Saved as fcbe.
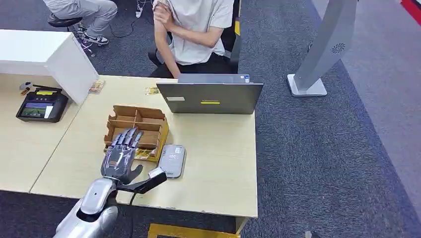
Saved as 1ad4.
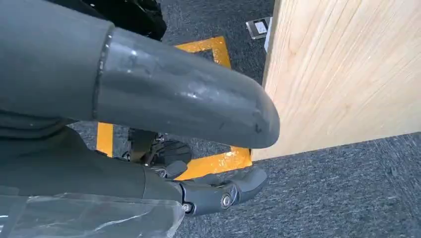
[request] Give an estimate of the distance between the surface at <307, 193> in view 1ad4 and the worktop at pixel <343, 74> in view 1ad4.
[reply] 42.7 cm.
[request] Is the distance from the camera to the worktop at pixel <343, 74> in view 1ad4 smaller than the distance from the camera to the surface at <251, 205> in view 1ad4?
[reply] Yes.
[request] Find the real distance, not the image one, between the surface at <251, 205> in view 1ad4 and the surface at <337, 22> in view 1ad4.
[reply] 53.8 cm.
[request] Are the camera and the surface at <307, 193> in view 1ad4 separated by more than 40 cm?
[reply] Yes.
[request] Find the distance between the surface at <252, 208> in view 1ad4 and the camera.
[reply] 62.9 cm.
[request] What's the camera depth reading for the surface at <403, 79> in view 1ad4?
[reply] 36.5 cm.
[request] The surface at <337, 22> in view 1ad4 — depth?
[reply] 23.3 cm.
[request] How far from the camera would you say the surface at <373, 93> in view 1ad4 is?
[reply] 39.8 cm.
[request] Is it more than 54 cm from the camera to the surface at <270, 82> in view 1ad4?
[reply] No.
